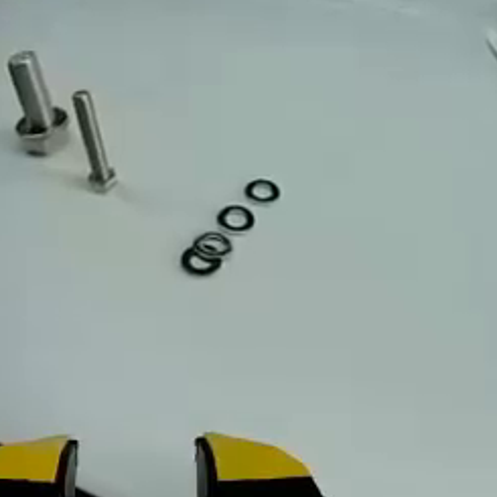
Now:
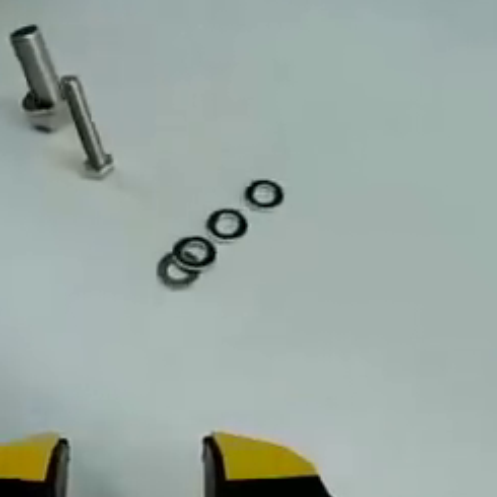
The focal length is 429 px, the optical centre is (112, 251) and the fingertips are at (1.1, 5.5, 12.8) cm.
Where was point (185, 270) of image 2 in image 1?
[207, 259]
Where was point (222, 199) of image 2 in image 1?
[226, 198]
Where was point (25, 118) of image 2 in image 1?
[18, 143]
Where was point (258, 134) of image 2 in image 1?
[246, 143]
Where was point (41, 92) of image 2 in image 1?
[35, 116]
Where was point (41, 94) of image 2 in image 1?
[35, 118]
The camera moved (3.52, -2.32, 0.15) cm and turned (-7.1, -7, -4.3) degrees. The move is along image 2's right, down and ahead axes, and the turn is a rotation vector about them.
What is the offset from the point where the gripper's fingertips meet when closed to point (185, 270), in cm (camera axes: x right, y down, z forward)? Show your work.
In image 1: (207, 259)
Lens distortion: small
Corrected for the turn = (207, 259) rotated by (7.1, 7, 4.3) degrees = (265, 214)
Parallax in x = 265 - 185 = 80 px
Pixels from centre = 265 - 112 = 153 px
Depth = (focal length × move right - pixels from centre × move ahead) / parallax = (429 × 3.52 - 153 × 0.15) / 80 = (1510.08 - 22.95) / 80 = 1487.13 / 80 = 18.6 cm
Right of the camera = (x - centre x) × depth / focal length = (185 - 112) × 18.6 / 429 = 3.2 cm
Down from the camera = (y - centre y) × depth / focal length = (270 - 251) × 18.6 / 429 = 0.8 cm
From the fingertips = (right, down, depth) - fingertips = (3.2, 0.8, 18.6) - (1.1, 5.5, 12.8) = (2.1, -4.7, 5.8) cm
Between the fingers? no
